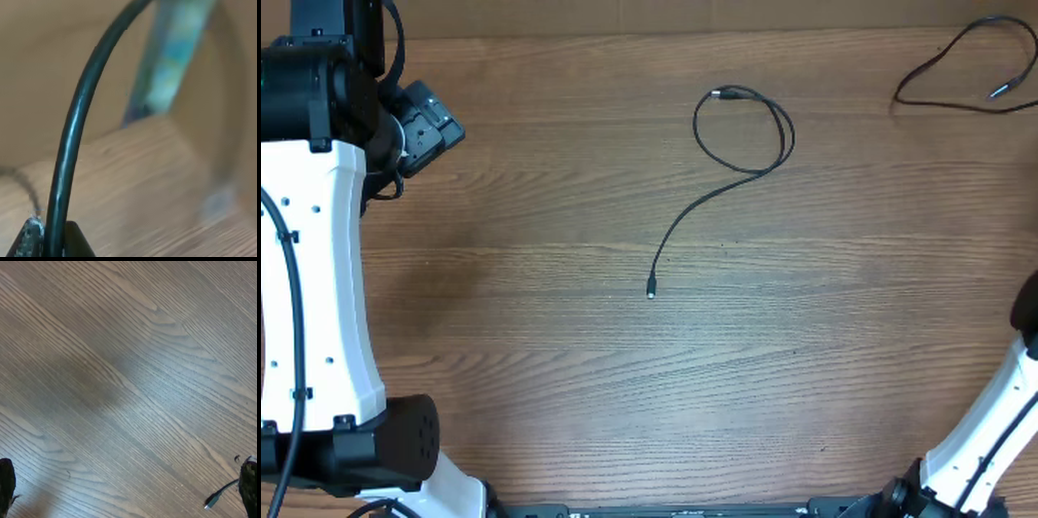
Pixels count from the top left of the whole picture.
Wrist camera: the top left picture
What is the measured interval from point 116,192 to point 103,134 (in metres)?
0.09

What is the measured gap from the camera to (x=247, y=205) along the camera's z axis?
0.43 metres

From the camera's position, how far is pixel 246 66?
35.6cm

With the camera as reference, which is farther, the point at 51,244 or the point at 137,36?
the point at 137,36

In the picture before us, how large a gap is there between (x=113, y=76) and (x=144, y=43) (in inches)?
2.21

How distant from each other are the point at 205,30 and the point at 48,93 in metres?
0.18

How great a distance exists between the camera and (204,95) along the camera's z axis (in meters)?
0.42

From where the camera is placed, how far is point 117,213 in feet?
1.37

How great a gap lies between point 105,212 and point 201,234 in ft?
0.37

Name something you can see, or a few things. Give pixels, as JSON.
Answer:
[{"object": "black cable", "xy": [80, 116]}]

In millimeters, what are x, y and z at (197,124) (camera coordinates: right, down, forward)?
(84, -5, 448)

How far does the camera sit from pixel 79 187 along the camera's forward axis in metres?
0.43

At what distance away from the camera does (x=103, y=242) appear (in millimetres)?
393

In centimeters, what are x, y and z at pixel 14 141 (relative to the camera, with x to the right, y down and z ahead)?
(-13.4, 1.6, 37.5)

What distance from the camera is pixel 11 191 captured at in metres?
0.41

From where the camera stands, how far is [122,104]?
469 mm

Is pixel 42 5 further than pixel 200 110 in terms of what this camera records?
No

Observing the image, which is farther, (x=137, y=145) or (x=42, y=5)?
(x=137, y=145)
